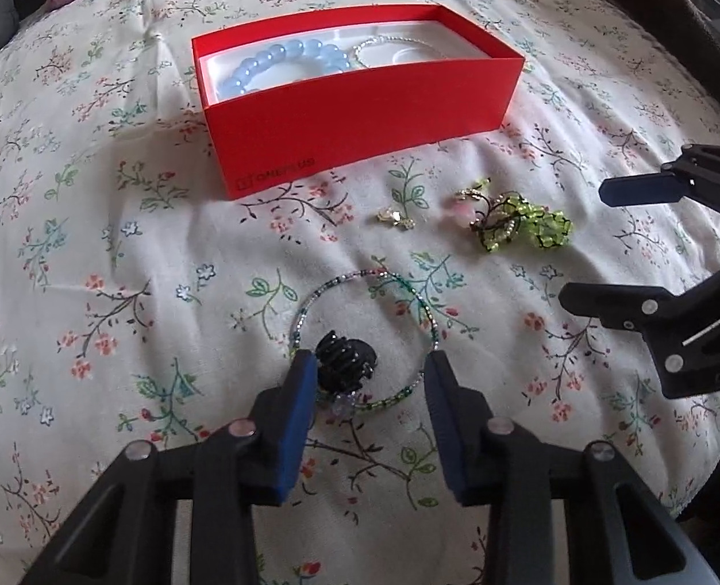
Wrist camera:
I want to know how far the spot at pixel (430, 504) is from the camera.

11.6 centimeters

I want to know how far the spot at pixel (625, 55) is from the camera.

28.5 centimeters

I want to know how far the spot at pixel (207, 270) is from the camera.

15.1 centimeters

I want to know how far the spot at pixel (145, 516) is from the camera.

4.9 centimeters

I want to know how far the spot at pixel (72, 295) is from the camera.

13.4 centimeters

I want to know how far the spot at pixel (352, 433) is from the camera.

12.7 centimeters

